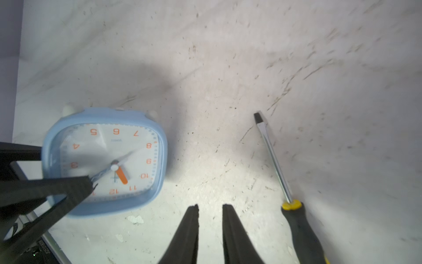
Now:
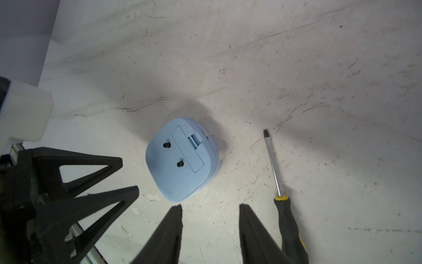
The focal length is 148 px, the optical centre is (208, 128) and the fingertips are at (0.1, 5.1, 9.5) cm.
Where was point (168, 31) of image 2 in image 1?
[126, 17]
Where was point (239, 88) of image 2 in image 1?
[216, 65]
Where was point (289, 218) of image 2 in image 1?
[306, 234]
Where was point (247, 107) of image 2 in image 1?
[229, 87]
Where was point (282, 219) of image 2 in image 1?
[297, 235]
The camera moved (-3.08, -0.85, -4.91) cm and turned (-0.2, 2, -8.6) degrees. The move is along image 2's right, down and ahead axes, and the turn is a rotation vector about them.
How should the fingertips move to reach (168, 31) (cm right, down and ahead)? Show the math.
Same point in image 1: (126, 17)
Lens distortion: small
Corrected for the turn = (126, 17) rotated by (0.2, -2, 8.6) degrees = (137, 2)
Parallax in x = 137 - 168 = -31 px
Pixels from centre = 137 - 208 = -71 px
Depth = (focal length * move right - pixels from centre * move ahead) / parallax = (148 * (-3.08) - (-71) * (-4.91)) / (-31) = (-455.84 - 348.61) / (-31) = -804.45 / (-31) = 26.0 cm
Right of the camera ~ -7.0 cm
Down from the camera ~ -15.9 cm
Offset = (right, down, depth) - fingertips = (-7.0, -15.9, 26.0) - (0.1, 5.1, 9.5) = (-7.1, -21.0, 16.5) cm
Between the fingers? no
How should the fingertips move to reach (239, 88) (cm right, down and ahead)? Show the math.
Same point in image 1: (216, 65)
Lens distortion: small
Corrected for the turn = (216, 65) rotated by (0.2, -2, 8.6) degrees = (220, 66)
Parallax in y = 66 - 88 = -22 px
Pixels from centre = 66 - 128 = -62 px
Depth = (focal length * move down - pixels from centre * move ahead) / parallax = (148 * (-0.85) - (-62) * (-4.91)) / (-22) = (-125.8 - 304.42) / (-22) = -430.22 / (-22) = 19.6 cm
Right of the camera ~ 4.1 cm
Down from the camera ~ -5.0 cm
Offset = (right, down, depth) - fingertips = (4.1, -5.0, 19.6) - (0.1, 5.1, 9.5) = (4.0, -10.1, 10.1) cm
Between the fingers? no
